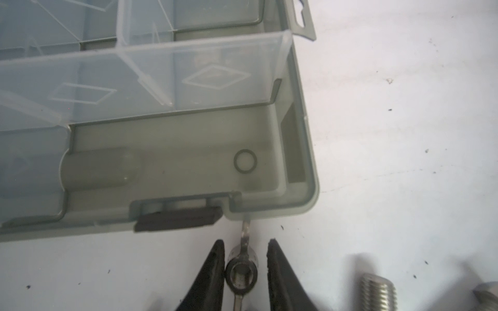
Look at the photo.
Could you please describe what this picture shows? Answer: The picture shows the dark fingers of a gripper at a small metallic item next to a translucent grey box with dividers, with ridged metal pieces lying on the pale surface nearby.
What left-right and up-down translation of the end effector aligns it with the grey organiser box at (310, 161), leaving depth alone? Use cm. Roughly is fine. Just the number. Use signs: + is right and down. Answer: (3, -5)
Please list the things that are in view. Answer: In view are a grey translucent compartment box, dark gripper fingers, a metallic item with a round ring-like part, and ridged metal pieces on a white surface.
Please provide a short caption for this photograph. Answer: Gripper beside a grey compartment box
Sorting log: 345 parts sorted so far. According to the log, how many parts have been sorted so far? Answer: 345 parts
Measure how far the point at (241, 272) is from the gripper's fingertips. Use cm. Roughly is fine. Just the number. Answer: 1
